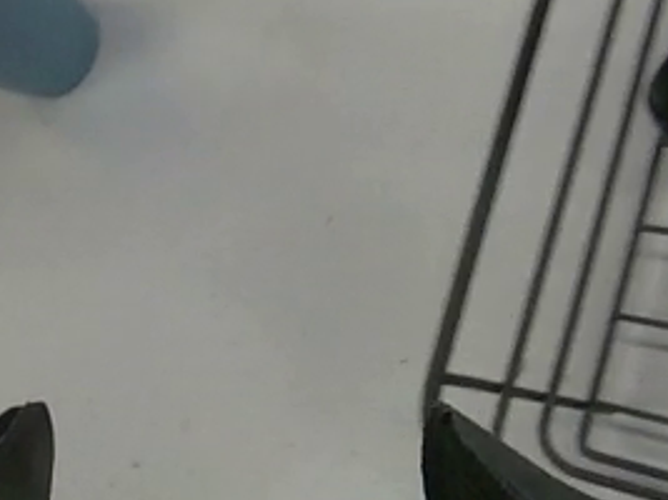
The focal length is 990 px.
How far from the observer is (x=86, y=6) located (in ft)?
1.65

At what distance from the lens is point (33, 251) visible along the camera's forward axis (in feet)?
1.56

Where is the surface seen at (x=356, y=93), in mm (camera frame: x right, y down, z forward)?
(9, -65, 419)

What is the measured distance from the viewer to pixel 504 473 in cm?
11.0

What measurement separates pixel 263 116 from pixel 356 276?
0.09 meters

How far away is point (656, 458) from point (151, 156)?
256 millimetres

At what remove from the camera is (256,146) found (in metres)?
0.43

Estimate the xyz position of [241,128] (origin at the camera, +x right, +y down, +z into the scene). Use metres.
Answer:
(-0.042, -0.054, 0.440)

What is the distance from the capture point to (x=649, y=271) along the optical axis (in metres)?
0.35

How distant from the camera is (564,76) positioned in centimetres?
38.2

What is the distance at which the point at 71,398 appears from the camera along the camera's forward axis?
0.44 metres

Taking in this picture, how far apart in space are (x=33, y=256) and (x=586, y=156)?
0.866 feet

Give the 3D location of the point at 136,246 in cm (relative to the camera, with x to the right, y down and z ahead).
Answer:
(-9.1, -0.2, 44.8)

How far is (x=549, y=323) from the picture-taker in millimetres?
359

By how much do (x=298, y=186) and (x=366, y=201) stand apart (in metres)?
0.03

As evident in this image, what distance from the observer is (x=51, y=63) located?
46.0cm

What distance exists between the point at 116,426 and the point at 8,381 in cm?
7.1
